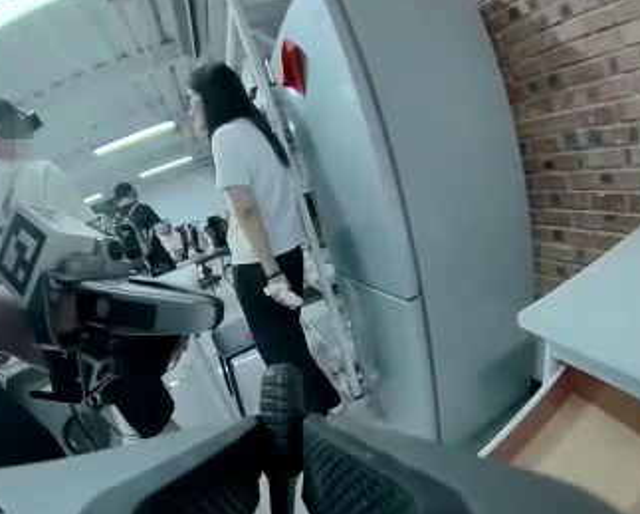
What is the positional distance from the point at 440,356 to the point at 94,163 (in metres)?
4.519

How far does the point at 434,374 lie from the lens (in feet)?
2.693

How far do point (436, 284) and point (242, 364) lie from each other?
1.532 metres

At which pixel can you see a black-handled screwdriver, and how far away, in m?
(278, 431), 0.099 m

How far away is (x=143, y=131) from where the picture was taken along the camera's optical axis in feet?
11.058

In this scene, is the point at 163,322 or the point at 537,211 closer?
the point at 163,322

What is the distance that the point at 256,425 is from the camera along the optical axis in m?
0.097

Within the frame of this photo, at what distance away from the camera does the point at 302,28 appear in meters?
0.694

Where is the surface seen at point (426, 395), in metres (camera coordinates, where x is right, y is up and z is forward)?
(0.325, -0.408, 0.828)

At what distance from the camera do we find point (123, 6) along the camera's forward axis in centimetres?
162.2

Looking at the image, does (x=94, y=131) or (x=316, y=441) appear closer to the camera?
(x=316, y=441)

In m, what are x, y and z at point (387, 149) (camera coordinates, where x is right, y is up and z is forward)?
(0.158, 0.247, 0.674)

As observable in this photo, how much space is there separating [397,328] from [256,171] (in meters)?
0.642

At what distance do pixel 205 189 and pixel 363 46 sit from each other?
3.561m

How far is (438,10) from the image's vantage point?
0.680 meters

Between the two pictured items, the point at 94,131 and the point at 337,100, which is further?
the point at 94,131

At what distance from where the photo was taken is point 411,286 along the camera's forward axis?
743 mm

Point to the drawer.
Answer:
(605, 447)

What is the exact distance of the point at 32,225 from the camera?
0.166 m
